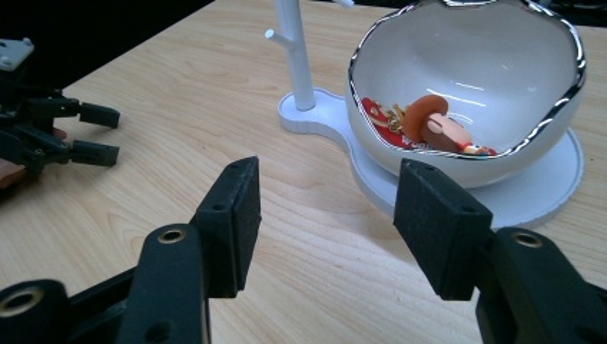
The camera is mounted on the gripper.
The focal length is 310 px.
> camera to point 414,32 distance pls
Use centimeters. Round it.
24 centimeters.
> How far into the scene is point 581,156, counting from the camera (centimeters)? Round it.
22 centimeters.
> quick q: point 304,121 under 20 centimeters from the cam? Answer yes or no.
No.
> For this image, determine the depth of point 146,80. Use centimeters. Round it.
45 centimeters.
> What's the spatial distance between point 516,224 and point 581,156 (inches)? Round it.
3 inches.
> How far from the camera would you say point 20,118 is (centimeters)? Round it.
28 centimeters.
